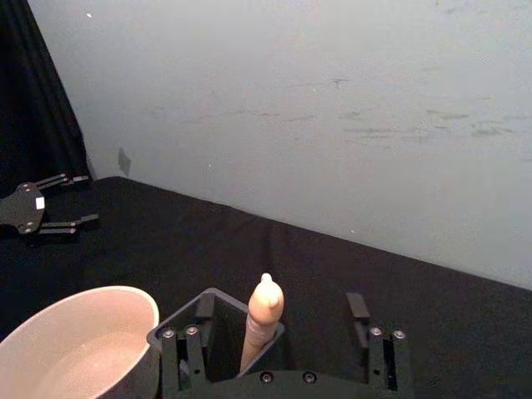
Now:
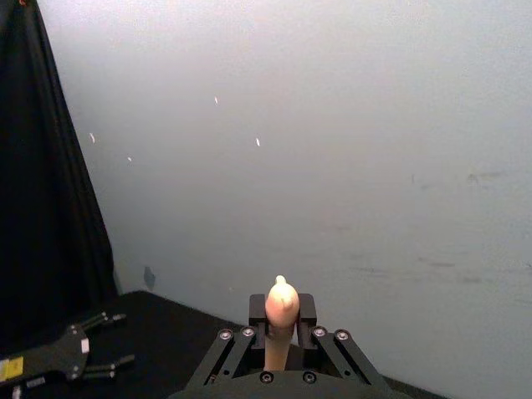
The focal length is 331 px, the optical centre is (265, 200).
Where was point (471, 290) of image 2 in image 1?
[484, 146]
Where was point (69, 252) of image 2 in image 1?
[32, 132]
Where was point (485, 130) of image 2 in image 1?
out of view
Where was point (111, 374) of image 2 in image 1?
[71, 230]
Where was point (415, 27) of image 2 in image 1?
out of view
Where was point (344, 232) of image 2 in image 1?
[341, 84]
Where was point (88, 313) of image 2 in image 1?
[58, 194]
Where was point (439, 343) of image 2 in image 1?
[434, 210]
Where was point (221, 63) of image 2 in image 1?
out of view
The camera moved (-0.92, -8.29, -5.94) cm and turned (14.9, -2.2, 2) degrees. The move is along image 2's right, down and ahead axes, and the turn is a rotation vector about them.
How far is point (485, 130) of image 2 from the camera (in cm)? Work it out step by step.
Match in image 1: out of view, so can't triangulate
Depth by eye ~ 33.4 cm
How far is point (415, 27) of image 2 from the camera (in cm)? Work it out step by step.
Match in image 1: out of view, so can't triangulate
Depth by eye ~ 35.2 cm
